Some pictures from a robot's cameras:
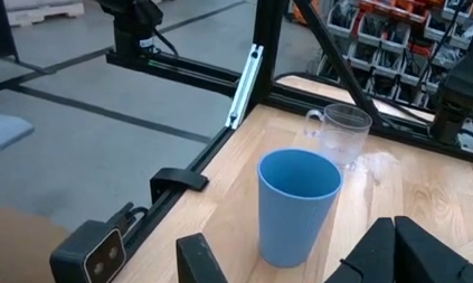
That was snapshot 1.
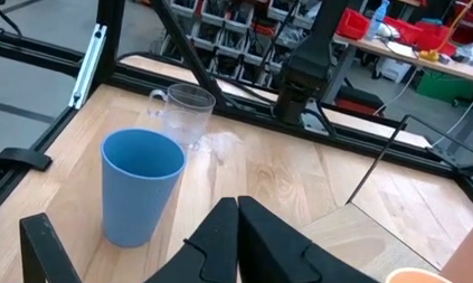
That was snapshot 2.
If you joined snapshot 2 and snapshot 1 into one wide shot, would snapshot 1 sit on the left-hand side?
Yes

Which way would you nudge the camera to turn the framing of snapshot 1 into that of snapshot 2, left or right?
Right

